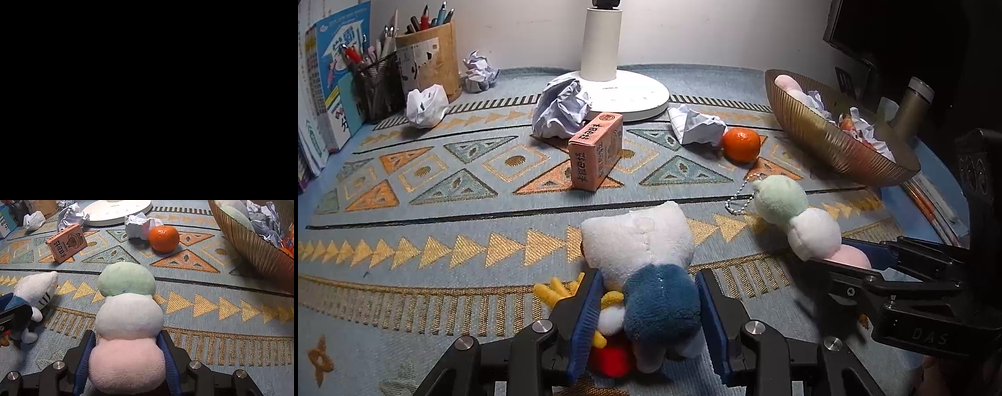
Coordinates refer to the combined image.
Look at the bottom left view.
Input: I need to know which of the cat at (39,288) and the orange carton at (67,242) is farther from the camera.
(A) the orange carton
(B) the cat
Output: A
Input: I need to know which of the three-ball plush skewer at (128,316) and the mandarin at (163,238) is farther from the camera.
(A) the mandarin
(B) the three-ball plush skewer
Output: A
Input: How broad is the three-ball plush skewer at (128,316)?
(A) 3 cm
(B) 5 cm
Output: B
